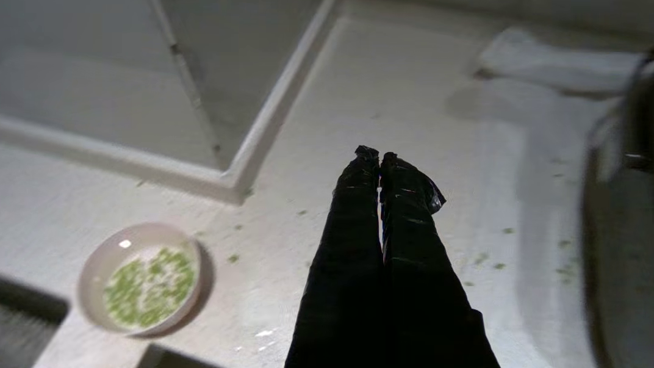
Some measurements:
> Between point 404,34 and the bowl seen at 140,278, how far is it?
A. 89 cm B. 53 cm
B
> Quick sanity check: the bowl seen at 140,278 more than 80 cm out from the camera?
A. No B. Yes
A
> Let me know the depth of point 404,34.
A. 37 cm B. 66 cm
B
> what's the real distance point 485,89 to point 313,0
A. 5 cm B. 9 cm C. 30 cm D. 17 cm
C
> Which of these is closer to the viewer: point 314,24 or point 281,262?
A. point 314,24 B. point 281,262
B
> Check if point 563,135 is closer to camera than point 313,0.
A. Yes B. No
A
> What's the depth of point 482,62 in this frame?
A. 32 cm B. 58 cm
B
